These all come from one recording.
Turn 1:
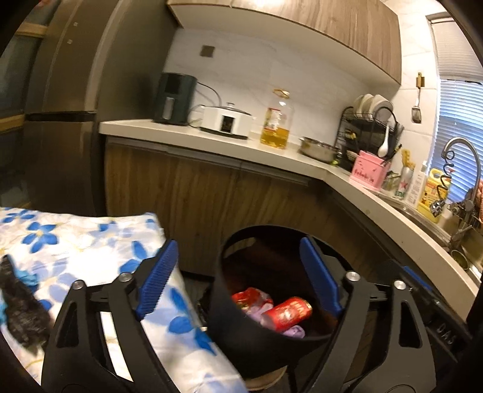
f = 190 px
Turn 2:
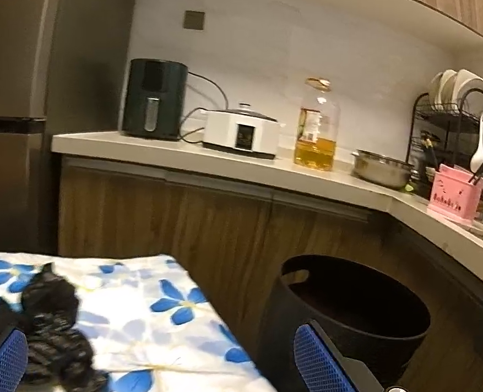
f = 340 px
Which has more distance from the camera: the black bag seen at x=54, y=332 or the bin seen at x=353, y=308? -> the bin
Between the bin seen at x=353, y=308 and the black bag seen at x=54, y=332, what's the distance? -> 44.5 cm
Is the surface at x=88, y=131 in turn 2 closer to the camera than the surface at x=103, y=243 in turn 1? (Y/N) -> N
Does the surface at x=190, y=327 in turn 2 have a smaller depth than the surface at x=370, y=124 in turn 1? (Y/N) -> Y
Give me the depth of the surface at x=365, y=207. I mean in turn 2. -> 91.4 cm
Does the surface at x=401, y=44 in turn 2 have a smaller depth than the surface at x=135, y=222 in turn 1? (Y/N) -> N
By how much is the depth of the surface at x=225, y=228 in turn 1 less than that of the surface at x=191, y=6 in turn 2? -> 51.7 cm
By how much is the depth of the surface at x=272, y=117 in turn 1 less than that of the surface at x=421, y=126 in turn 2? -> 45.1 cm
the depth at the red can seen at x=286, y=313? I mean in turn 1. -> 28.5 cm
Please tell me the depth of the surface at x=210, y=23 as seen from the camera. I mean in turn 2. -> 132.7 cm
